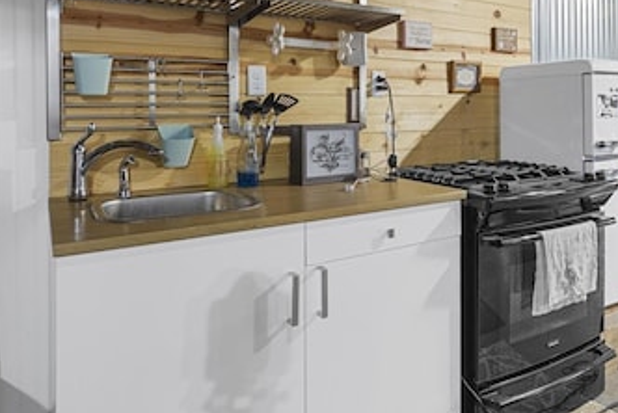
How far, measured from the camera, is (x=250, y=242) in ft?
5.07

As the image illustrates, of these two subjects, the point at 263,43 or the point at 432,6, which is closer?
the point at 263,43

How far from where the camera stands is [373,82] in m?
2.52

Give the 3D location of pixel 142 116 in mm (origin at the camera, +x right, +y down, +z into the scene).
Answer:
(-645, -364, 2052)

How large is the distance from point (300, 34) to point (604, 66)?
151cm

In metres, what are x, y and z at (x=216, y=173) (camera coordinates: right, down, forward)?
(-0.37, -0.14, 2.14)

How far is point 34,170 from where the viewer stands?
6.22 ft

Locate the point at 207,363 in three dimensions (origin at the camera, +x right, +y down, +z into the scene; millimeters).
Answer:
(-273, 421, 1541)

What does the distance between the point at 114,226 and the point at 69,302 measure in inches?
8.9

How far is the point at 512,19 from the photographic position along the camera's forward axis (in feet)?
9.74

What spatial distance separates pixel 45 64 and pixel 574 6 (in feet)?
10.3

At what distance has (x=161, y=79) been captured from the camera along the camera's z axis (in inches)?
80.8

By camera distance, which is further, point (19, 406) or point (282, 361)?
point (19, 406)

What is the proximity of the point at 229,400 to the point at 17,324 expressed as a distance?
2.88 feet

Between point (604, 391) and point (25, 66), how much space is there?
2.76 metres

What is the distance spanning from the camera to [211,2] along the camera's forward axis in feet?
6.42

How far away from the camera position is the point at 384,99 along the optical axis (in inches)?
103

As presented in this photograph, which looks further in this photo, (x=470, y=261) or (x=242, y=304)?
(x=470, y=261)

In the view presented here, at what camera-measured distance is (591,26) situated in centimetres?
333

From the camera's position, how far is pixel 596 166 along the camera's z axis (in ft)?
8.13

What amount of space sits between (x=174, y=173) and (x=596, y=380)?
6.71 feet

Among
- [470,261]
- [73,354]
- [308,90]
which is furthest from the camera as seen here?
[308,90]

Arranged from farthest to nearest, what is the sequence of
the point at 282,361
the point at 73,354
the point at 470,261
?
the point at 470,261 → the point at 282,361 → the point at 73,354
